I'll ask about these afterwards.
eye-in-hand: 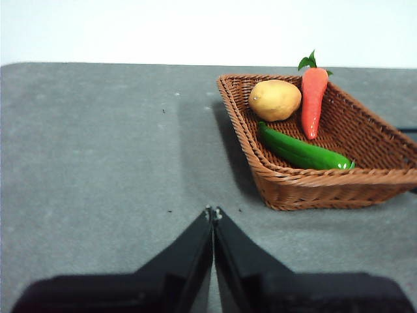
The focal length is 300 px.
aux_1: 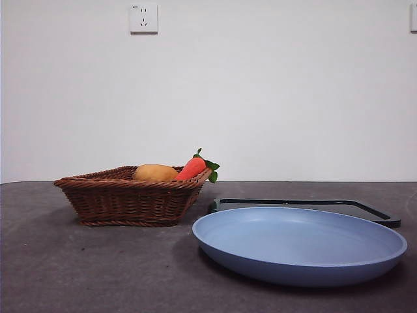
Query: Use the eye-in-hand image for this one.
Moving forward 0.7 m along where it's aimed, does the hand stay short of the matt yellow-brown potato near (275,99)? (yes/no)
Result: no
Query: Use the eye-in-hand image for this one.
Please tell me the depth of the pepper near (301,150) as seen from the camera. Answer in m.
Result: 0.352
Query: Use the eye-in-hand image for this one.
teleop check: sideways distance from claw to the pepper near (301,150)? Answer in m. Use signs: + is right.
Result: 0.105
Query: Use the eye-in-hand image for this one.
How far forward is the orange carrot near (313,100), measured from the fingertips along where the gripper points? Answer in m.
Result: 0.338
